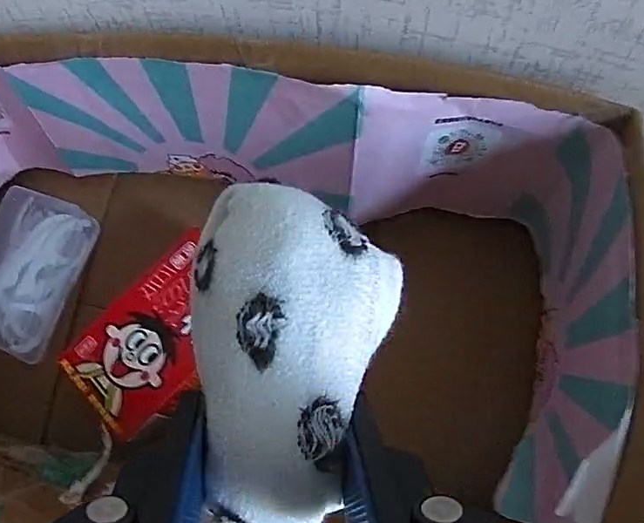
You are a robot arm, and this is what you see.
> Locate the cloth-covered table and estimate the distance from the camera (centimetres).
I can't find the cloth-covered table in this picture.
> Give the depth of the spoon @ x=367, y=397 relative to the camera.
This image doesn't seem to have a spoon in it.
